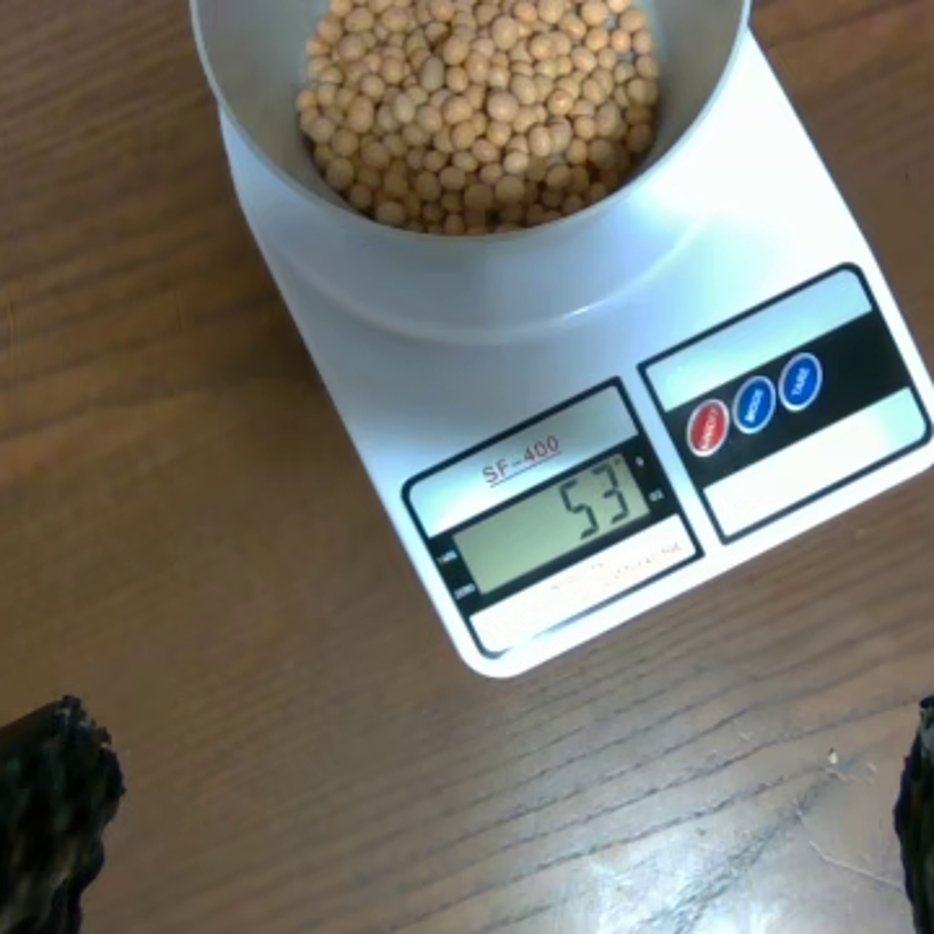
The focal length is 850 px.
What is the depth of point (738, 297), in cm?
23.2
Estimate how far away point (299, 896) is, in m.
0.242
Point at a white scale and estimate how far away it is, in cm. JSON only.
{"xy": [613, 437], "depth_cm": 23.2}
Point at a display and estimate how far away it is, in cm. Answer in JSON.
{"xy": [590, 504], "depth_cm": 23.2}
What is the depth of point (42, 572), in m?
0.252
